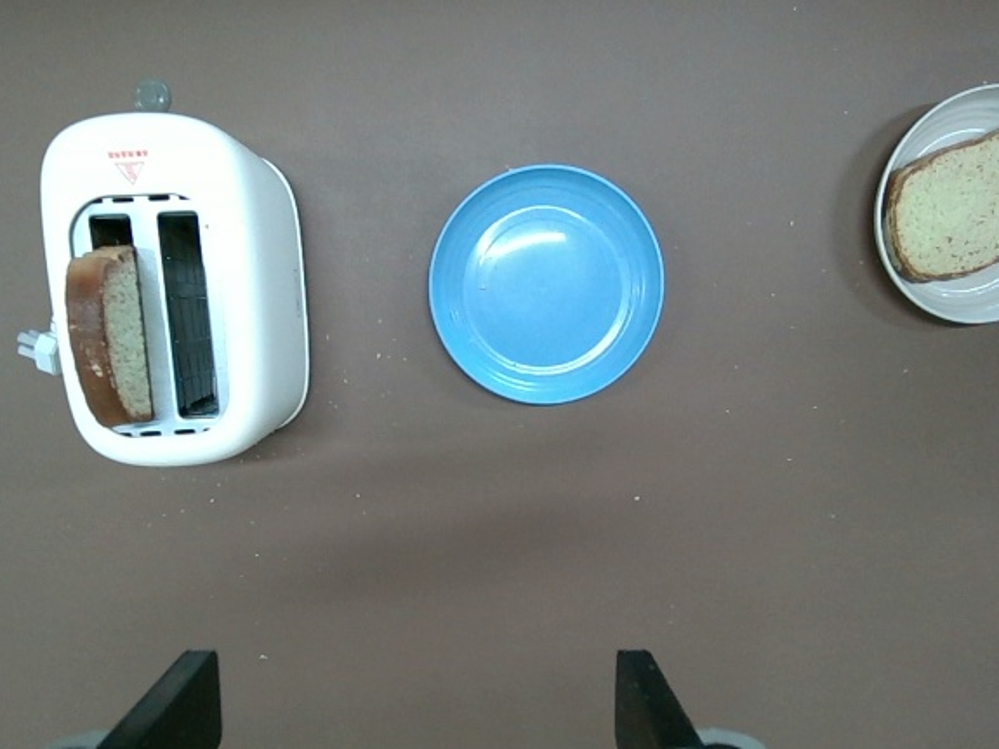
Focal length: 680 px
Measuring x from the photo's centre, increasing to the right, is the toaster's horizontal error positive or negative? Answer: negative
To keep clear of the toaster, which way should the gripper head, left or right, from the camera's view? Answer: right
